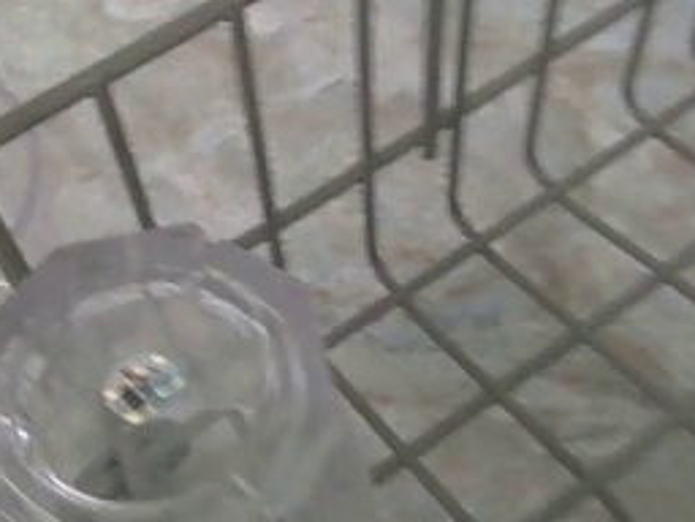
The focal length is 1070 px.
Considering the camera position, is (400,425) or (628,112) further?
(628,112)

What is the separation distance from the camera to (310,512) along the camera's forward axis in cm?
17.3

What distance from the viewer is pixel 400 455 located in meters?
0.297

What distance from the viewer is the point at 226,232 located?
1.171 feet

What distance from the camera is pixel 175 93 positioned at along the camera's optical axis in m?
0.388

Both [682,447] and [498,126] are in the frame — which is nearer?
[682,447]

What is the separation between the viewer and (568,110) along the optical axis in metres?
0.381

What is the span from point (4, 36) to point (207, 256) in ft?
0.844

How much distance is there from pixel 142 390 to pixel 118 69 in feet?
0.188

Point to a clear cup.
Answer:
(150, 496)

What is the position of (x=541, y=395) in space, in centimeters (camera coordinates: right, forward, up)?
(5.7, 32.5, -4.0)

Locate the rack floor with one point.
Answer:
(650, 91)

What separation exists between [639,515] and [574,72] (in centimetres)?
16.2

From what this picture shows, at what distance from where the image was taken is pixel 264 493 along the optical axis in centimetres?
17.1

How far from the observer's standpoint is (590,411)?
1.057 ft

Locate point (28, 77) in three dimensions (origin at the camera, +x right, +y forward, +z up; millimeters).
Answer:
(-122, 394, 70)

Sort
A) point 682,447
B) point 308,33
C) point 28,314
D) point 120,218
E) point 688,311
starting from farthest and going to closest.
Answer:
point 308,33 → point 120,218 → point 688,311 → point 682,447 → point 28,314

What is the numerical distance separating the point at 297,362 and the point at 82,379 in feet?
0.121

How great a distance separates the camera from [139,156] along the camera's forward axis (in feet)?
1.225
